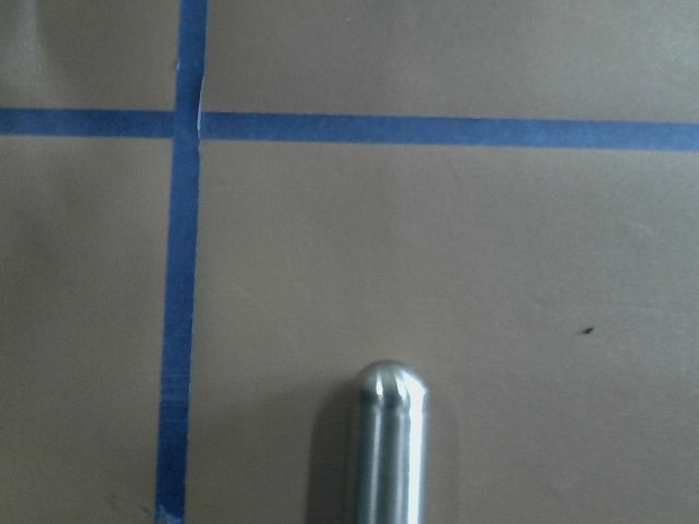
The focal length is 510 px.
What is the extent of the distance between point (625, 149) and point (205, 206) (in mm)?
144

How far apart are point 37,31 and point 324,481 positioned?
18.4 cm

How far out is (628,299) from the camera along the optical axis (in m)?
0.169

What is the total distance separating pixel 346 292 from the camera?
0.557ft

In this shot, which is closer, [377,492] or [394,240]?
[377,492]

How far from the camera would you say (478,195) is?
0.172 metres

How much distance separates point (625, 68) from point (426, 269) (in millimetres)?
98

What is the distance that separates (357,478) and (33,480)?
107 millimetres

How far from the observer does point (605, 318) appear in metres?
0.169

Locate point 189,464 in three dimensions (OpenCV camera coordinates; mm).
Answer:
(-52, 65, 166)

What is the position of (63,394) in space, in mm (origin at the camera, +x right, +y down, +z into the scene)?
(-95, 43, 168)

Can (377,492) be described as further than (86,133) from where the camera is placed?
No

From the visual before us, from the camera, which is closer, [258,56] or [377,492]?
[377,492]

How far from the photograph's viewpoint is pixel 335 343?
16.8 centimetres

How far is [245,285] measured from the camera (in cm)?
17.0

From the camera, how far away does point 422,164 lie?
0.173 metres

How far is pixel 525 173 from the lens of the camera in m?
0.173

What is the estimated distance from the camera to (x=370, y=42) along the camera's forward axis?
0.177 meters

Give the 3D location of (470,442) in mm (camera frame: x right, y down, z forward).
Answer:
(39, 58, 166)

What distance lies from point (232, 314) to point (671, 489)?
0.506 feet

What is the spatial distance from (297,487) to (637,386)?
116 mm
